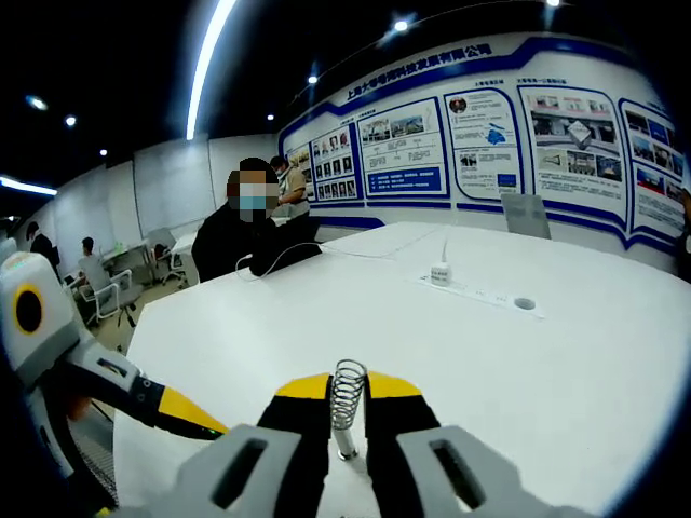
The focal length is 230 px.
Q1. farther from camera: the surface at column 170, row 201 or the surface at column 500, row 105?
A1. surface at column 170, row 201

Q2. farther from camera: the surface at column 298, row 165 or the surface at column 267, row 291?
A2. surface at column 298, row 165

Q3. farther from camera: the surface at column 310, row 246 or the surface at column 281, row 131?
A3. surface at column 281, row 131

